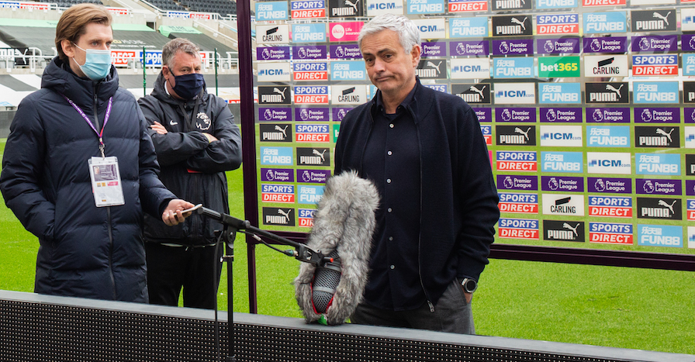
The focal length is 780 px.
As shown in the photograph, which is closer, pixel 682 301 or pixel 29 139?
pixel 29 139

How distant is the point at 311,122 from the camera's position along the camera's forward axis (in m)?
3.98

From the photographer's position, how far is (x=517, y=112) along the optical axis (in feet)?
11.8

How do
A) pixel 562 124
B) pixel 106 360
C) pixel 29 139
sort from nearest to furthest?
pixel 106 360
pixel 29 139
pixel 562 124

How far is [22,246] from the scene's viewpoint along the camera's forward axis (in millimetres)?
7594

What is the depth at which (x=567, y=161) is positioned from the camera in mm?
3498

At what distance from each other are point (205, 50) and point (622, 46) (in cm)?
2610

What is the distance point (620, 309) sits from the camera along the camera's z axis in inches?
198

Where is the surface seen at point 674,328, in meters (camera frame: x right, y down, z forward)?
(1.89, 0.85, 4.57)

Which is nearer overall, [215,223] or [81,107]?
[81,107]

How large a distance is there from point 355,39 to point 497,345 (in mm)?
2304

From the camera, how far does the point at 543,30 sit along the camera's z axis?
11.4 ft

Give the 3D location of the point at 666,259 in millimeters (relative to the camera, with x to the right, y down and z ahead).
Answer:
(1329, 327, 3288)

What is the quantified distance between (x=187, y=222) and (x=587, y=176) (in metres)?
1.81

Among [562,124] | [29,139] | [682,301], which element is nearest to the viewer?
[29,139]

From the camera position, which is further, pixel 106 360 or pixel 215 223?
pixel 215 223

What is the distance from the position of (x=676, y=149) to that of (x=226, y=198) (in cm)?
209

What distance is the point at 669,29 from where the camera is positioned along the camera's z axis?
10.8 feet

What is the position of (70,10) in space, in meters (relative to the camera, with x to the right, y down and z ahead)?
(-1.01, -0.62, 2.80)

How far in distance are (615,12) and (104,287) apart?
2.37 meters

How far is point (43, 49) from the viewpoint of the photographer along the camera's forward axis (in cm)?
2518

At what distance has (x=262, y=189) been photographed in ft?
13.4

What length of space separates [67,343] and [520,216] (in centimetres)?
212
